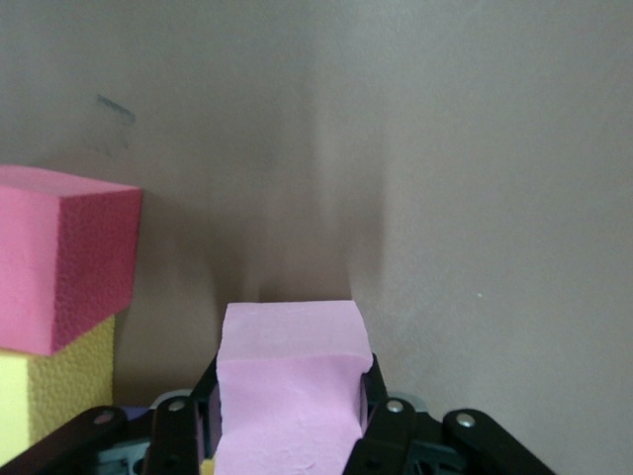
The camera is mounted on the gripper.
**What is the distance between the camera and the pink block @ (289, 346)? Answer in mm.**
143

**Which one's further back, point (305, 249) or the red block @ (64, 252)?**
point (305, 249)

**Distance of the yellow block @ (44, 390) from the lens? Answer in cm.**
14.9

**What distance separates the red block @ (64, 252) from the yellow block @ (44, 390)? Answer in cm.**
5.9

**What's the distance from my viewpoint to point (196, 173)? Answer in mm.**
184

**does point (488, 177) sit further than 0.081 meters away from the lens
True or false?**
true

